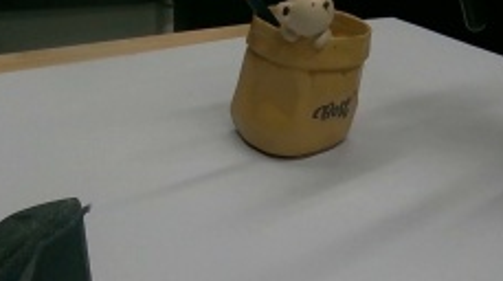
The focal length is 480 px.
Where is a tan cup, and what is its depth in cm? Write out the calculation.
Location: (295, 99)
Opposite edges: (243, 70), (357, 94)
Span in pixels = √((357 - 243)² + (94 - 70)²) = 116 px
Physical span ≈ 7.4 cm
Depth = focal length × physical span / span in pixels = 480 × 7.4 / 116 = 30.6 cm
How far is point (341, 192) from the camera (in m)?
0.283
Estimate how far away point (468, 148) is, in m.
0.352
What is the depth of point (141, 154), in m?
0.290
